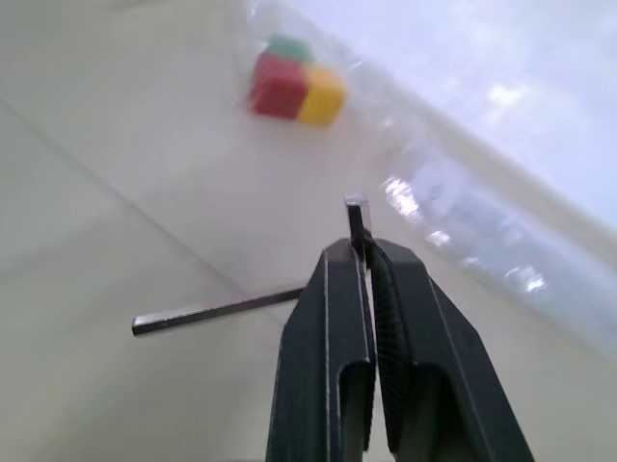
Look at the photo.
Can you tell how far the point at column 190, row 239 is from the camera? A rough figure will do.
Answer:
0.24 meters
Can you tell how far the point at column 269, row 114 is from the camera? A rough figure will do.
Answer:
0.35 meters
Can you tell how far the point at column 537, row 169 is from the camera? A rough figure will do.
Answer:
0.57 meters
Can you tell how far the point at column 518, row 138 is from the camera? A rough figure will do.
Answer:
0.56 meters
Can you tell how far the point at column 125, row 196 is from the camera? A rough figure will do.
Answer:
0.24 meters
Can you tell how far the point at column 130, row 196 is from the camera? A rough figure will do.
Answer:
0.24 meters
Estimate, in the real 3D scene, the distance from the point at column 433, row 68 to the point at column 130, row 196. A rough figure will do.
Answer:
0.48 meters
